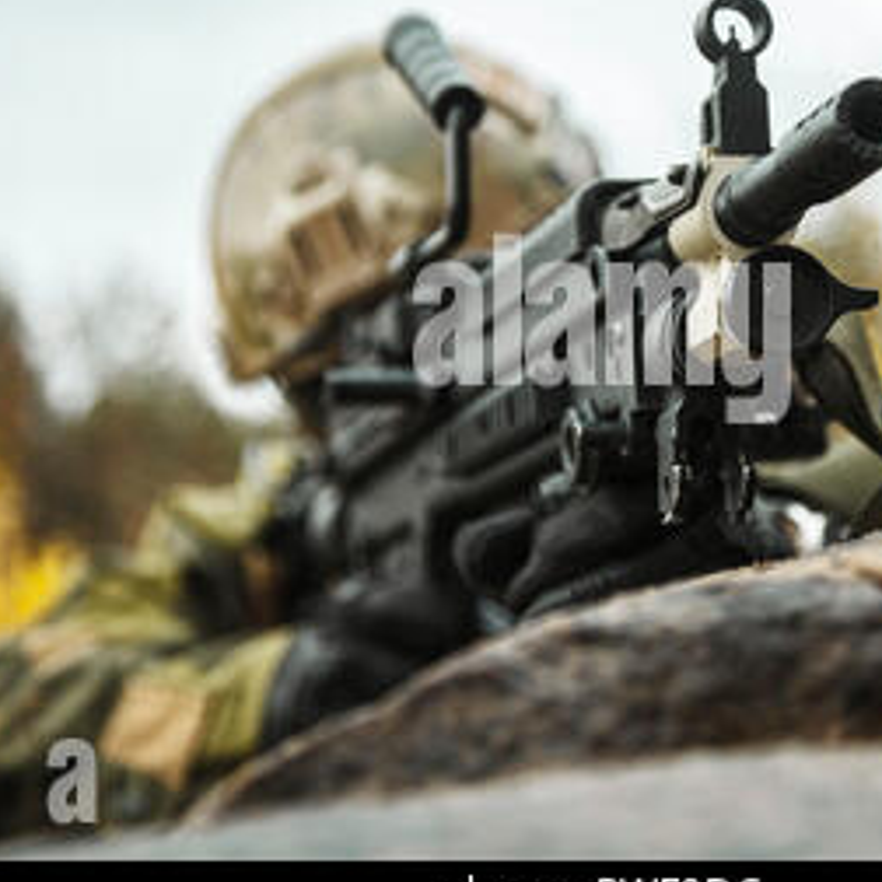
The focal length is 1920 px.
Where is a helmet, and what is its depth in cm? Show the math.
Location: (362, 197)
Edge pixels: (215, 281), (544, 92)
Apparent span = √((544 - 215)² + (281 - 92)²) = 379 px
Actual span ≈ 28.8 cm
Distance = focal length · actual span / apparent span = 1920 · 28.8 / 379 = 145.9 cm
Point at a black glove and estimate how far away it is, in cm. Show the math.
Location: (596, 551)
Edge pixels: (456, 561), (782, 537)
Apparent span = √((782 - 456)² + (561 - 537)²) = 327 px
Actual span ≈ 16.0 cm
Distance = focal length · actual span / apparent span = 1920 · 16.0 / 327 = 93.9 cm
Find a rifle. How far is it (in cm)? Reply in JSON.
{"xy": [614, 320], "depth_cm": 92.6}
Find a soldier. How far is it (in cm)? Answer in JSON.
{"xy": [236, 554], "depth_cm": 146.9}
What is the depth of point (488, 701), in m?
0.733
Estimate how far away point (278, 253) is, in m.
1.435
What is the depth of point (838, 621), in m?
0.731
